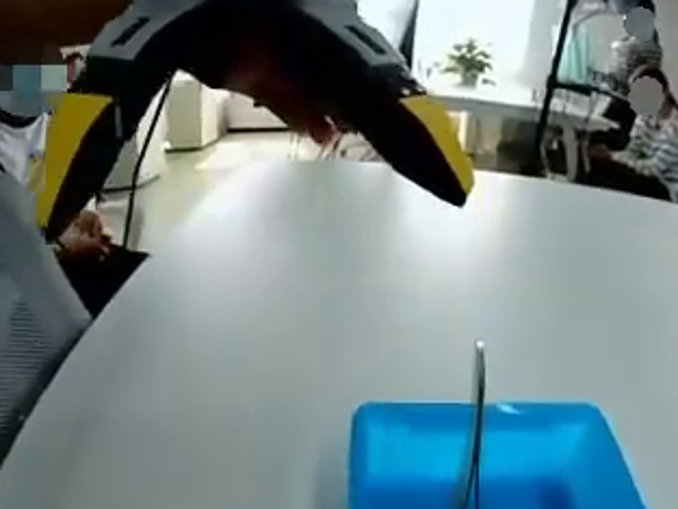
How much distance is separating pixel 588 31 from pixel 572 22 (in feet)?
0.243

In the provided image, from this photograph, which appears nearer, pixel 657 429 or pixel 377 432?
pixel 377 432

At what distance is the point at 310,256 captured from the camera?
1.497ft

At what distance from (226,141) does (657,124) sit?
376.6cm

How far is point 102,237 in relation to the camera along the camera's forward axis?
0.908m

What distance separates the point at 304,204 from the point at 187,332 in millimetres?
287

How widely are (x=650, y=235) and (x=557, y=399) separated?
0.432 metres

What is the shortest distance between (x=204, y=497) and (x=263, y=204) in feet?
1.409

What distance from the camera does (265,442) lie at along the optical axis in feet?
0.800

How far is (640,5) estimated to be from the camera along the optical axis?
1290 mm

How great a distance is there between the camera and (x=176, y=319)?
361 mm

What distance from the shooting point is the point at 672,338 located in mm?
320

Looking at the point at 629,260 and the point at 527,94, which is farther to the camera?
the point at 527,94

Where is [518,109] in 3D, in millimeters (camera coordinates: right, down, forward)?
(819, -734, 2030)

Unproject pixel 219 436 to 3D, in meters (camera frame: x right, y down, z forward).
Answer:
(-0.075, 0.101, 0.249)

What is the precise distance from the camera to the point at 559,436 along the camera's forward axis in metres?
0.193

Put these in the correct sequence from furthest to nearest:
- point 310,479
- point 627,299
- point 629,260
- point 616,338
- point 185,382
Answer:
point 629,260 > point 627,299 > point 616,338 > point 185,382 > point 310,479

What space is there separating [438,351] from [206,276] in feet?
0.760

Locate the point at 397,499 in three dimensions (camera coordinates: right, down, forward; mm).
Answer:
(25, 121, 203)

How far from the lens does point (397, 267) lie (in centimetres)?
43.5

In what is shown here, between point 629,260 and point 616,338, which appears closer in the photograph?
point 616,338

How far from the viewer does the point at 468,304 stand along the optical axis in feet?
1.223

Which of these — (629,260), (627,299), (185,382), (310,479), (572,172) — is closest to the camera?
(310,479)
